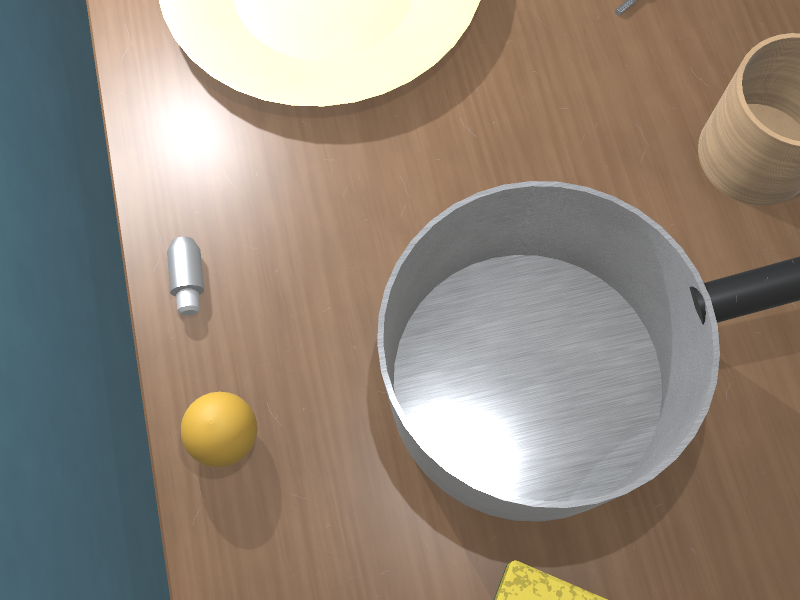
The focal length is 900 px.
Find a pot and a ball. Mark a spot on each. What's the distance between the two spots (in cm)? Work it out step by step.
Pot: pixel (554, 347), depth ~ 54.2 cm
Ball: pixel (218, 429), depth ~ 49.2 cm
Difference across the image ~ 19.6 cm
Depth difference = 54.2 - 49.2 = 5.0 cm
Straight-line distance = sqrt(difference across the image**2 + depth difference**2) = sqrt(19.6**2 + 5.0**2) = 20.2 cm
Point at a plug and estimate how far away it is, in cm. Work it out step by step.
Position in the image: (185, 274)
Edge pixels: (182, 237), (189, 314)
Size in the image = sqrt((189 - 182)**2 + (314 - 237)**2) = 77 px
Real size ~ 4.9 cm
Distance from the camera = focal length * real size / size in the image = 900 * 4.9 / 77 = 57.3 cm
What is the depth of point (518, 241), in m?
0.543
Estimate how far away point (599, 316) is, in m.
0.548
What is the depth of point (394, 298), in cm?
47.9
